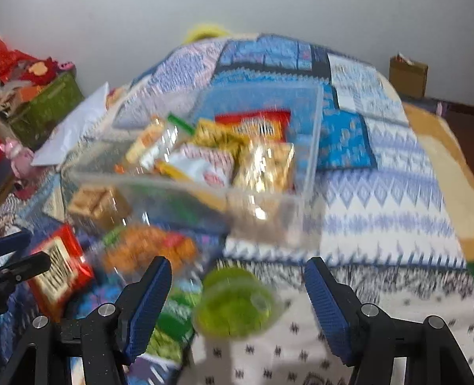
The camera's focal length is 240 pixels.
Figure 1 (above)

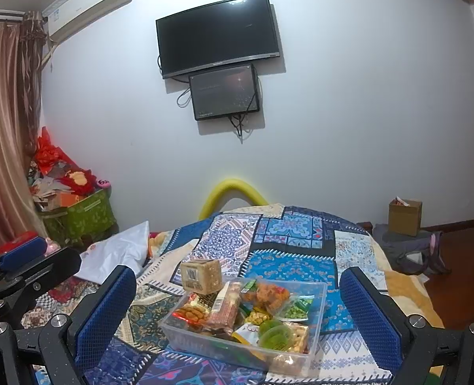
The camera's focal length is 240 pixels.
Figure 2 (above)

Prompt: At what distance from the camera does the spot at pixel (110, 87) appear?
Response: 149.4 centimeters.

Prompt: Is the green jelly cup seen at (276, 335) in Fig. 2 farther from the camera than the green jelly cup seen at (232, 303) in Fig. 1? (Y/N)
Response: Y.

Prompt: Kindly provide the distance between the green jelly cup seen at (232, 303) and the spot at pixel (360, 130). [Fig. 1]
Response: 25.4 centimeters.

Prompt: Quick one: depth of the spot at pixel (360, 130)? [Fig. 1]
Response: 27.2 centimeters.

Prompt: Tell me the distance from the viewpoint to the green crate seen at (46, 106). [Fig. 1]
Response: 110.5 centimeters.

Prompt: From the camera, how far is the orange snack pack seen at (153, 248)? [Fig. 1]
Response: 18.2 centimeters.

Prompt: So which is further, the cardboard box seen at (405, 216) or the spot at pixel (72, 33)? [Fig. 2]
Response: The spot at pixel (72, 33).

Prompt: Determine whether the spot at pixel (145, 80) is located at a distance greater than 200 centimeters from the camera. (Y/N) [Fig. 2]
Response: N.

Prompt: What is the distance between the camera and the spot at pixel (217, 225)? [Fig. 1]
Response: 21.3 centimeters.

